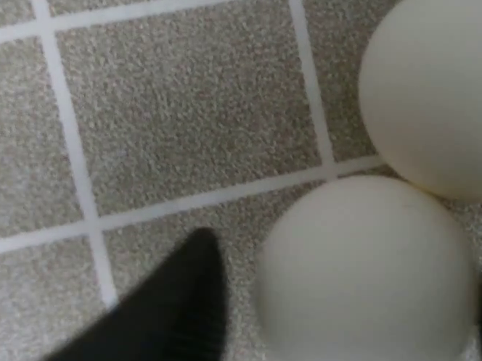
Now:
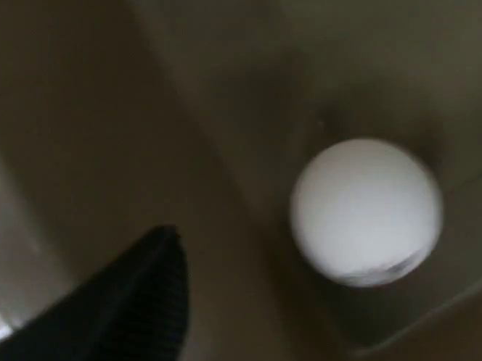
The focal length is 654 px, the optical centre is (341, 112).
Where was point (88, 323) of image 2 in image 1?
on the gripper
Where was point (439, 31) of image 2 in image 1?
out of view
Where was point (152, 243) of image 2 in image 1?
on the gripper
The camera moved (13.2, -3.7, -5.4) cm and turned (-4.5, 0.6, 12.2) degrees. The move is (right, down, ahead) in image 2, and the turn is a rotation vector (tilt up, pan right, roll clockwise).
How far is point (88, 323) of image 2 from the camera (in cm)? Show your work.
In image 1: it moves with the camera, so can't triangulate
Depth ≈ 8.3 cm
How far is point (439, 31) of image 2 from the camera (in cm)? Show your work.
In image 1: out of view, so can't triangulate
Depth ≈ 20.4 cm
